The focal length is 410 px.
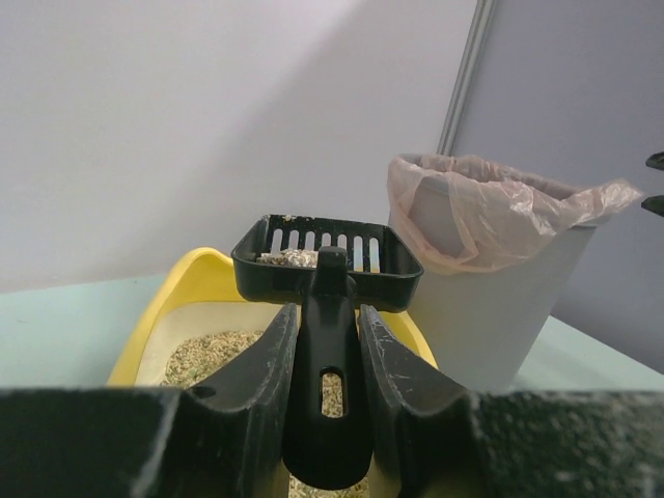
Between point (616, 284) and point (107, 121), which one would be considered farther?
point (616, 284)

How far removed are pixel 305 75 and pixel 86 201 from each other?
1.319 ft

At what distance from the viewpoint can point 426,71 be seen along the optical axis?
2.870 ft

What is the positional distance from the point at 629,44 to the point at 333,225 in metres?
0.752

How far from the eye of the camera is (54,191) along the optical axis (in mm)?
538

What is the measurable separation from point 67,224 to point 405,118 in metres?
0.675

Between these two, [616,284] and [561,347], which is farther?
[616,284]

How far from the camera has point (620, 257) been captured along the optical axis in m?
0.758

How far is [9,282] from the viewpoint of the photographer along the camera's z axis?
0.546 m

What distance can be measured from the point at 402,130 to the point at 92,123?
1.987 ft

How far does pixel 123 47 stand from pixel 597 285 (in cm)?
90.0

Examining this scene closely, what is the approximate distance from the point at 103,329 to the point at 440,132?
2.715ft

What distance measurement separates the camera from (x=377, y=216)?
973mm

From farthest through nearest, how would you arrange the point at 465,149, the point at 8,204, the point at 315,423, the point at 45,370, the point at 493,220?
the point at 465,149 → the point at 8,204 → the point at 45,370 → the point at 493,220 → the point at 315,423

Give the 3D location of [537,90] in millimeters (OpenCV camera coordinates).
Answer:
(420, -336, 835)

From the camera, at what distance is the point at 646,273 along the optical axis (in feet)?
2.394

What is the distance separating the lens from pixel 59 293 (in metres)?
0.566

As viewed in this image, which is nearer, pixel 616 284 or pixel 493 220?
pixel 493 220

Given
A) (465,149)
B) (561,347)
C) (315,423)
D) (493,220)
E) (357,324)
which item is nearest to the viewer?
(315,423)

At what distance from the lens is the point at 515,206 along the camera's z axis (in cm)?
34.5

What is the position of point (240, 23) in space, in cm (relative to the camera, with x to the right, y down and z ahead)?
(-14.2, -34.0, 59.6)

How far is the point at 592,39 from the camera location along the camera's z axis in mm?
750

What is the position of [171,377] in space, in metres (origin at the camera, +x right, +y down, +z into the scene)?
(-0.176, 0.134, 0.433)
